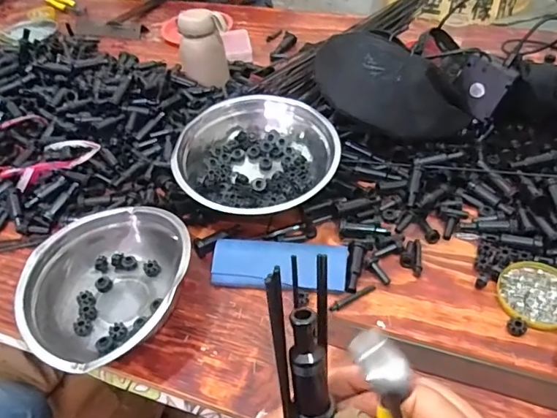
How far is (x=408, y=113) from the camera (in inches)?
27.10

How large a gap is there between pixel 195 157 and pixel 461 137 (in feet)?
1.306

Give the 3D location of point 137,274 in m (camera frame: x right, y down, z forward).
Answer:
(-0.183, 0.085, 0.628)

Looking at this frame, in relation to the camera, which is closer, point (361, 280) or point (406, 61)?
point (361, 280)

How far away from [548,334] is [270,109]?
436 mm

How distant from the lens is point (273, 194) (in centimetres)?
65.5

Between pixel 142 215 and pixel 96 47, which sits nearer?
pixel 142 215

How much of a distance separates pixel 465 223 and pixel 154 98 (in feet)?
1.840

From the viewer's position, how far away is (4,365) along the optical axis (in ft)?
2.677

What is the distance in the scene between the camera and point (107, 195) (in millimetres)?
724

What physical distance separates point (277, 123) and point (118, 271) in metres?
0.294

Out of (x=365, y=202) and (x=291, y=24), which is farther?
(x=291, y=24)

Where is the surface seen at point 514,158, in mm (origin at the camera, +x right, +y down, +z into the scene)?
(344, -74, 702)

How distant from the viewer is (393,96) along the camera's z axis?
693 mm

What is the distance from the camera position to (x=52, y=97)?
34.41 inches

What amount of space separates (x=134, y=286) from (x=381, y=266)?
0.308 metres

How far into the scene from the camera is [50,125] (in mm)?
836

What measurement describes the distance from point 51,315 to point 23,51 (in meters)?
0.670

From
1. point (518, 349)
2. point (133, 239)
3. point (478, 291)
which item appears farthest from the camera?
point (133, 239)

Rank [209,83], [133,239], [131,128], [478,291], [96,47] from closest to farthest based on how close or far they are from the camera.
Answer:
[478,291] → [133,239] → [131,128] → [209,83] → [96,47]

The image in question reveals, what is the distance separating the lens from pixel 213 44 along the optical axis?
86.2 centimetres

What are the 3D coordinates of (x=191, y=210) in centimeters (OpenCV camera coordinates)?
(-11.8, 0.2, 65.5)

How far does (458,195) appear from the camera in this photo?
65.4cm
